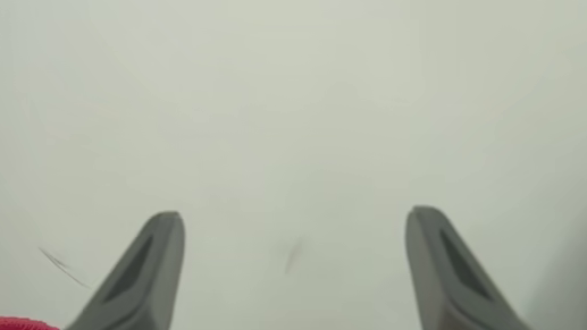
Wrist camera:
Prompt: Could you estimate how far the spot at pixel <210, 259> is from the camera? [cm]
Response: About 53.1cm from the camera.

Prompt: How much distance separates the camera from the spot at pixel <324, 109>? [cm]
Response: Roughly 42.2cm.

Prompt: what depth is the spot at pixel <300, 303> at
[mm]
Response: I'd estimate 543mm.

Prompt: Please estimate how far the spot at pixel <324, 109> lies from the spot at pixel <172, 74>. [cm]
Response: About 12.0cm, straight-line.

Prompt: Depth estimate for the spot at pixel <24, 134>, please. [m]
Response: That's 0.489m.

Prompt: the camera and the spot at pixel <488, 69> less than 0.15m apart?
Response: No.

